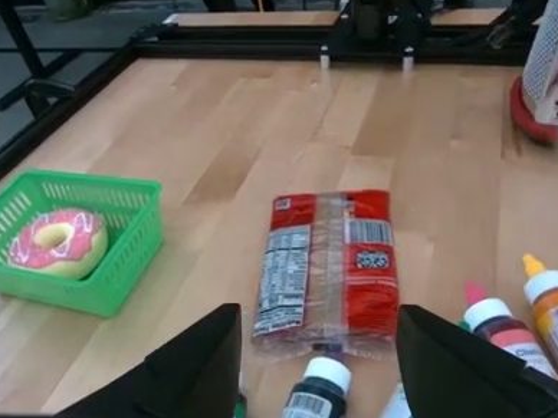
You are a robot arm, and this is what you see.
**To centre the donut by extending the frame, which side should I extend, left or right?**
left

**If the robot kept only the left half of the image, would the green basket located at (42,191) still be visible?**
yes

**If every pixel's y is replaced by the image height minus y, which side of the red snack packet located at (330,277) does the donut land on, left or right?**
left

